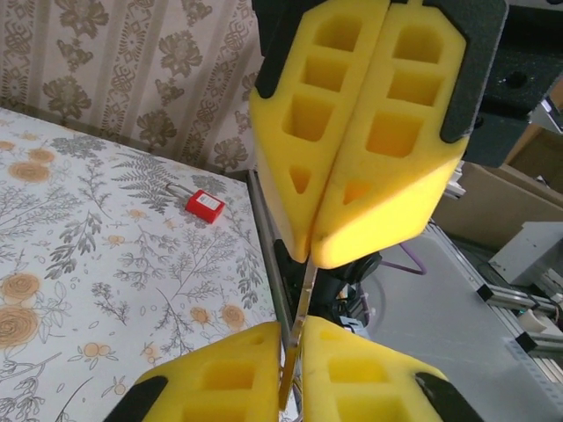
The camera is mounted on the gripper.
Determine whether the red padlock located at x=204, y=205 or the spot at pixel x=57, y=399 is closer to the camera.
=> the spot at pixel x=57, y=399
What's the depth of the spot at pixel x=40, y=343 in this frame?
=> 27.3 centimetres
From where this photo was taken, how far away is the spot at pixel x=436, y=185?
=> 7.5 centimetres
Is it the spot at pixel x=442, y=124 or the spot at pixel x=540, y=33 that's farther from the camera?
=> the spot at pixel x=540, y=33
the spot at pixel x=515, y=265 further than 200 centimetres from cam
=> yes
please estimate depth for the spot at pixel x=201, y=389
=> 6.2 centimetres
